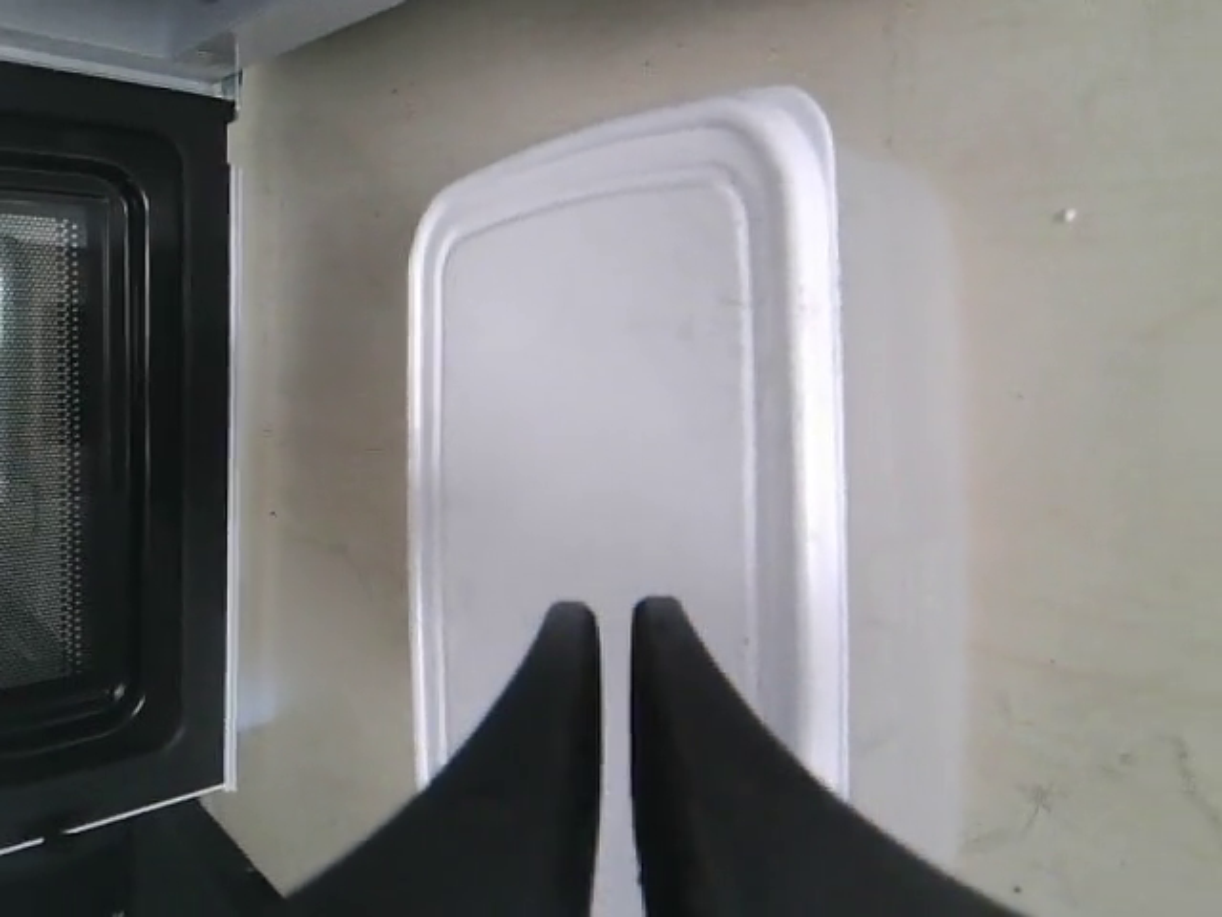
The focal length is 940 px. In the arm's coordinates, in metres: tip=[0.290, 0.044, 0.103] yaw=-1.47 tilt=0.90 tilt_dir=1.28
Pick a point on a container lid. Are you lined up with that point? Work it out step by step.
Container lid: pixel (590, 381)
Where the gripper would land if lowered straight down: (1025, 558)
Error right in the image ~ -0.070 m
Error up in the image ~ 0.035 m
Image right, in the arm's axes = (cos(yaw), sin(yaw)) = (cos(-1.47), sin(-1.47)) = (0.101, -0.995)
Image up, in the arm's axes = (-sin(yaw), cos(yaw)) = (0.995, 0.101)
Move = error right * image right + error up * image up = -0.070 * (0.101, -0.995) + 0.035 * (0.995, 0.101) = (0.028, 0.073) m
New position = tip + move = (0.290, 0.044) + (0.028, 0.073) = (0.318, 0.117) m
Length of the move = sqrt(0.028**2 + 0.073**2) = 0.078 m
Lined up (within 0.02 m)? 0.078 >= 0.02, so no
